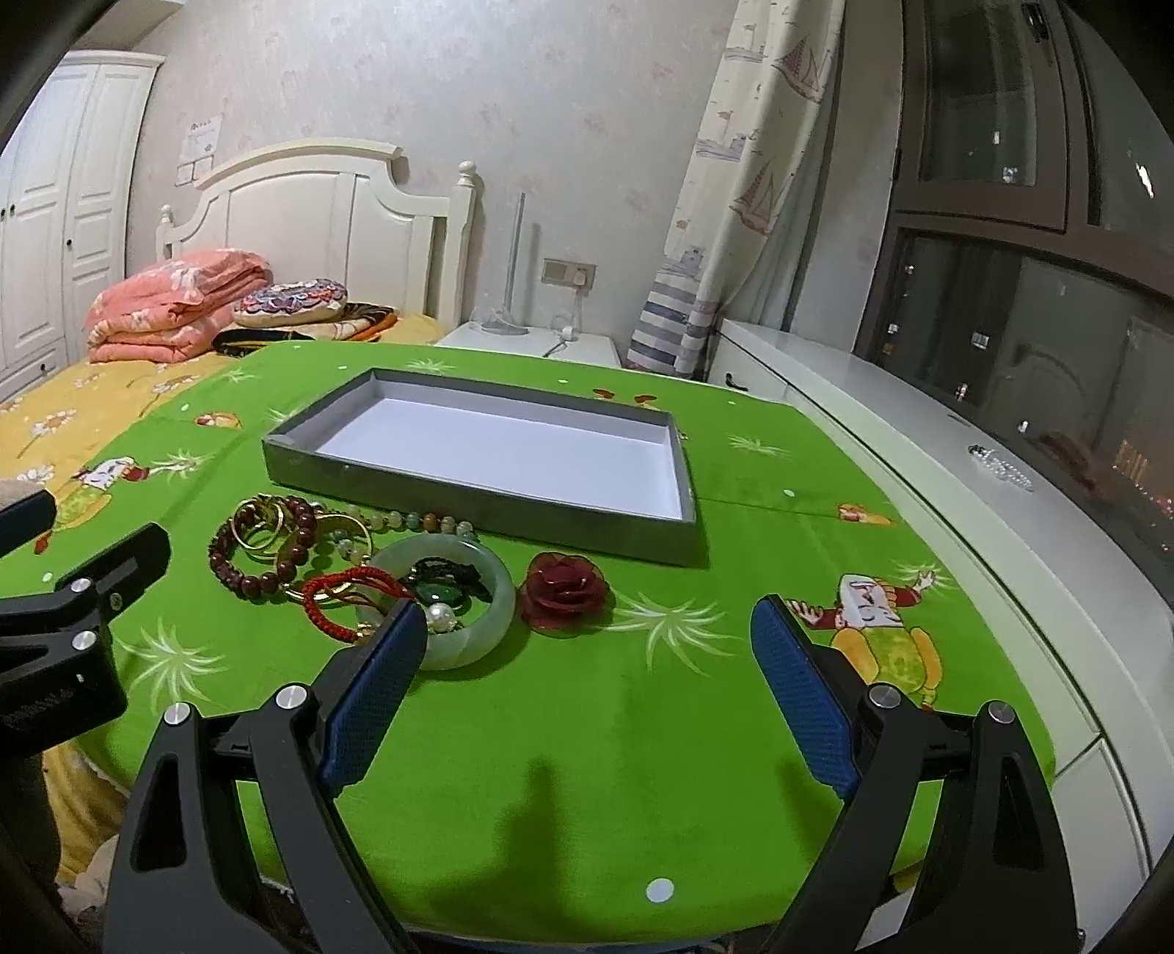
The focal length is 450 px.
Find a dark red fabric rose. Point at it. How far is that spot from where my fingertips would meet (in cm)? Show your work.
Where the fingertips would meet: at (593, 610), depth ≈ 12.9 cm
Dark red fabric rose: at (564, 591), depth ≈ 21.4 cm
Forward = object depth − fingertip depth = 21.4 − 12.9 = 8.5 cm
Right of the fingertips ≈ -1.3 cm
Down from the fingertips ≈ 1.4 cm
Distance = √(forward² + right² + down²) = √(8.5² + (-1.3)² + 1.4²) = 8.7 cm
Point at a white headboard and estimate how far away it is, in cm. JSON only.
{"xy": [320, 207], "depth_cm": 117.8}
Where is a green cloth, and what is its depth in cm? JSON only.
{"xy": [544, 780], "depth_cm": 14.7}
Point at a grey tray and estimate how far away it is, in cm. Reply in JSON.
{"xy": [519, 461], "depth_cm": 34.4}
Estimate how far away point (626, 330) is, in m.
1.507
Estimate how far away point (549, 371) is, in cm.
55.6
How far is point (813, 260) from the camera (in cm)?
92.8
